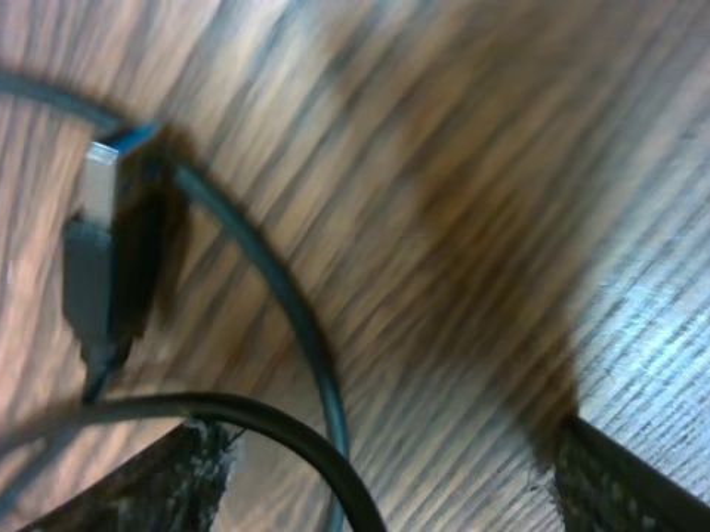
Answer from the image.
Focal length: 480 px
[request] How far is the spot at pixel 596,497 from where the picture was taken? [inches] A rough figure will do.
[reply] The spot at pixel 596,497 appears at a camera distance of 3 in.
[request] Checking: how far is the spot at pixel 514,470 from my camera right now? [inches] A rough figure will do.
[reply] Measured from the camera, the spot at pixel 514,470 is 4 in away.
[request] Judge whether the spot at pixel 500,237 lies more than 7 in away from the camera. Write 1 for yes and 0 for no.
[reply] 0
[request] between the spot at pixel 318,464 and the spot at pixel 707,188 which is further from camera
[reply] Of the spot at pixel 318,464 and the spot at pixel 707,188, the more remote from the camera is the spot at pixel 318,464.
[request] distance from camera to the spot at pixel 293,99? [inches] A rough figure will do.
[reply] The spot at pixel 293,99 lies at roughly 3 in from the camera.
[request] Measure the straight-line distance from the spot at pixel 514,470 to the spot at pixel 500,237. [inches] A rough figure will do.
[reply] The segment joining the spot at pixel 514,470 and the spot at pixel 500,237 has a length of 2 in.
